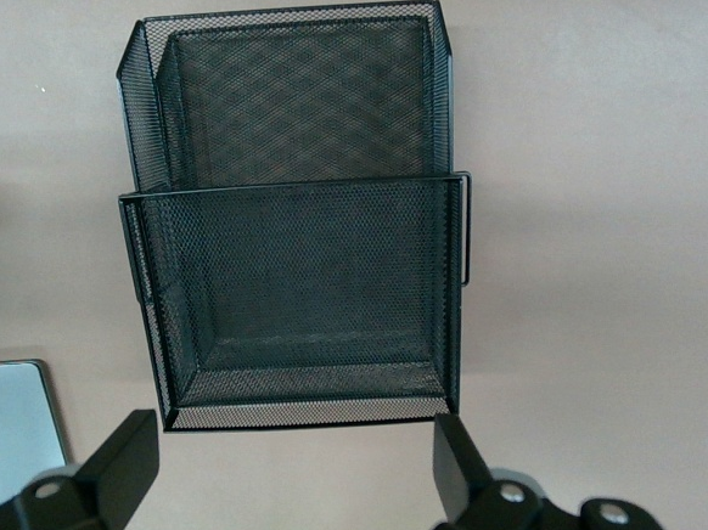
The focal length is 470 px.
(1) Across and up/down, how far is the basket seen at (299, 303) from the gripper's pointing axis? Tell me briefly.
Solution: It's 2.0 cm to the left and 3.5 cm down.
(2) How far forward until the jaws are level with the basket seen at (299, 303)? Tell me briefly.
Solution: Estimated 35.0 cm.
